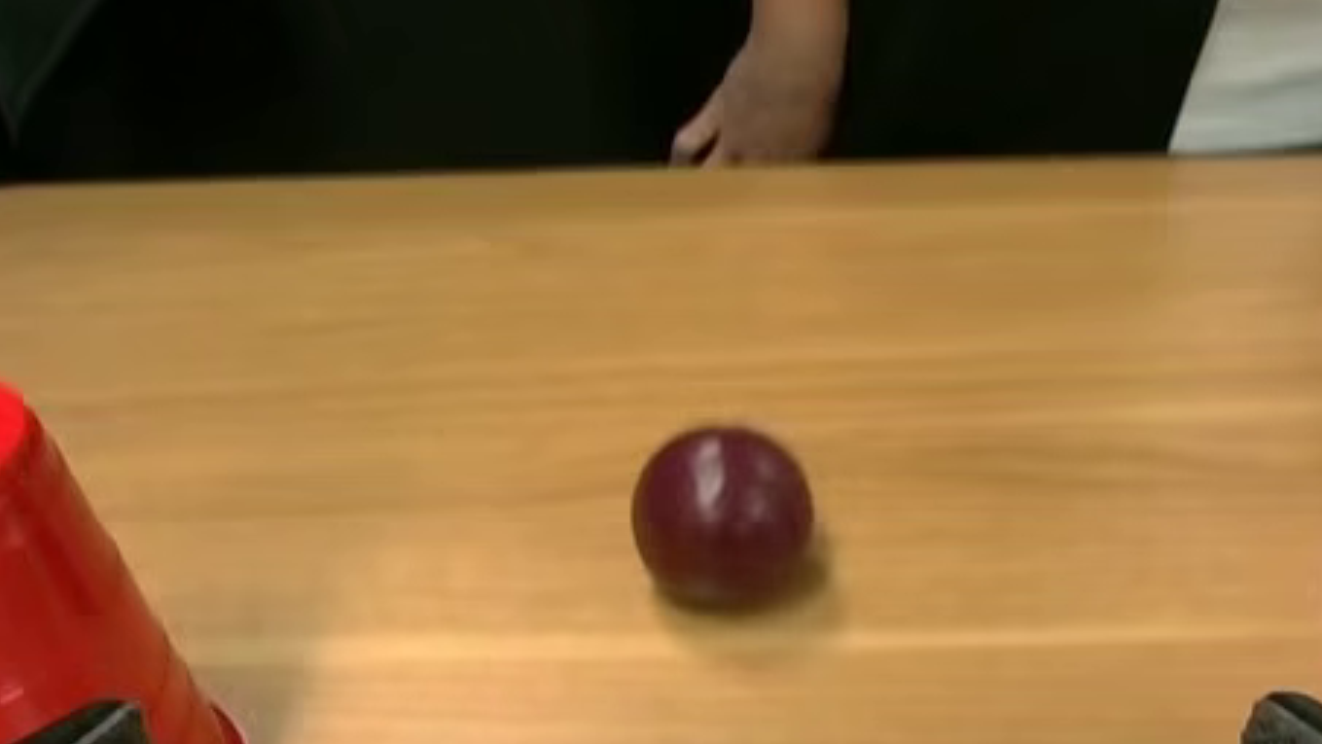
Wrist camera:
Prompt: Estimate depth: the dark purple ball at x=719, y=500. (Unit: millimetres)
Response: 315 mm

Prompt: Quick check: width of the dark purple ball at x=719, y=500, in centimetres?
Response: 5.0 cm

